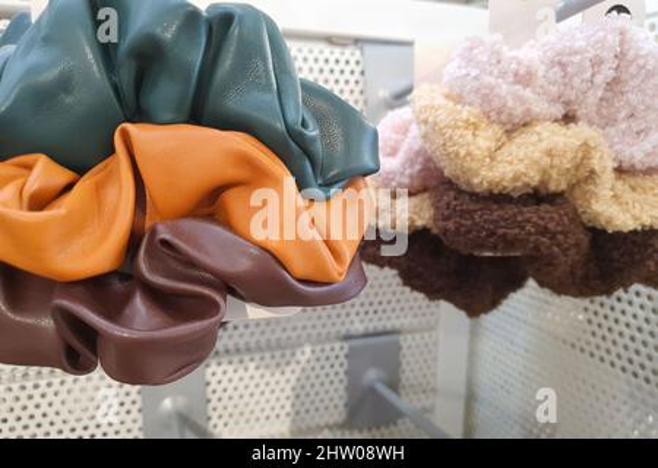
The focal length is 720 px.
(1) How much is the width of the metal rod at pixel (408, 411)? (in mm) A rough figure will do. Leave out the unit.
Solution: 6
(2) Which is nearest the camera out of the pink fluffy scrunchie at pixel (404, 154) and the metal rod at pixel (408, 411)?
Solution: pink fluffy scrunchie
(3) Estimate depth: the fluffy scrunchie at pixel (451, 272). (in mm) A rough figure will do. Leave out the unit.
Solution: 251
